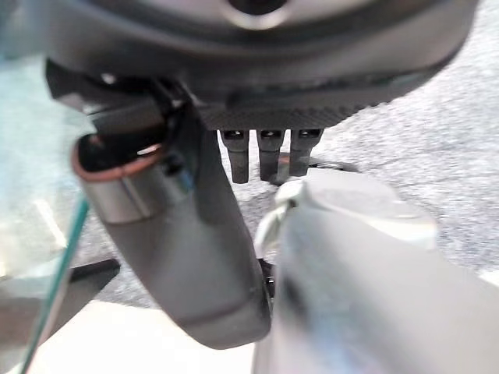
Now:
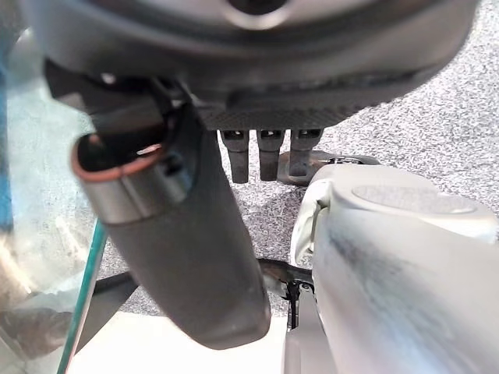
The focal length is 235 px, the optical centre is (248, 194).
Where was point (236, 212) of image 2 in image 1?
on the gripper
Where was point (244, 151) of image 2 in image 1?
on the gripper
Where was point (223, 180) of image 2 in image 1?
on the gripper
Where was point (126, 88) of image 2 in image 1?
on the gripper
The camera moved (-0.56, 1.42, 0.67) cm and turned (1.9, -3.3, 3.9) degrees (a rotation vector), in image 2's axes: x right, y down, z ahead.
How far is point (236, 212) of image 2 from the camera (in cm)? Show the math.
Match in image 1: it moves with the camera, so can't triangulate
Estimated depth ≈ 8.2 cm
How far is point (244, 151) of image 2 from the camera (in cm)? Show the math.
Match in image 1: it moves with the camera, so can't triangulate
Estimated depth ≈ 13.9 cm
